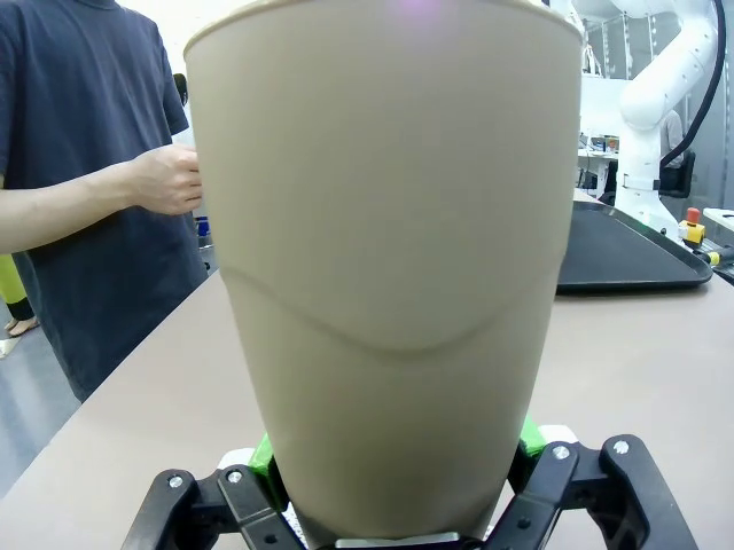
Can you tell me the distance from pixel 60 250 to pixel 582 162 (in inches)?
103.04

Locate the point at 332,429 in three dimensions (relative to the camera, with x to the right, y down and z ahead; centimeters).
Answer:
(-0.6, 2.7, 7.2)

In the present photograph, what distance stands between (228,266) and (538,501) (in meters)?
0.075

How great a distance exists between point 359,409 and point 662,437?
21.2 cm

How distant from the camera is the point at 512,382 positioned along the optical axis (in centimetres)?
7.3

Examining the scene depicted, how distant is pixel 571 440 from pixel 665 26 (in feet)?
16.222

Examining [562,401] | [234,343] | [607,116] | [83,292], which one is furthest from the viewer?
[607,116]

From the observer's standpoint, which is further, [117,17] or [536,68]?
[117,17]

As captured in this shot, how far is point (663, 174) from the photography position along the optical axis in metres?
2.461

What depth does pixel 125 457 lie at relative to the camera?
191 mm

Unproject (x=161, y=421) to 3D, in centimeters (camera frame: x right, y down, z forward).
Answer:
(-12.2, 8.7, 22.1)

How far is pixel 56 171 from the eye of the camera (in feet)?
1.305

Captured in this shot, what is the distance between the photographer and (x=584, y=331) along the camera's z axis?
0.290 m

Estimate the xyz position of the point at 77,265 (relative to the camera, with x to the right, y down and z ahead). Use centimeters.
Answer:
(-36.9, -1.6, 44.8)

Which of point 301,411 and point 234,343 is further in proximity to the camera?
point 234,343

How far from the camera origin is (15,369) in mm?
1689

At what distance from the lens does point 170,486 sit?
0.086 meters

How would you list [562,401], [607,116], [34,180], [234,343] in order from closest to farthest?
1. [562,401]
2. [234,343]
3. [34,180]
4. [607,116]

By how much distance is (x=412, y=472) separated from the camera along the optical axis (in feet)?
0.248

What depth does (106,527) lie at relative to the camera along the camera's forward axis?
14.5 cm

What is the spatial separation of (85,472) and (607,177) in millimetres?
2730

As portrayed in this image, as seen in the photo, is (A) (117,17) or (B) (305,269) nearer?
(B) (305,269)
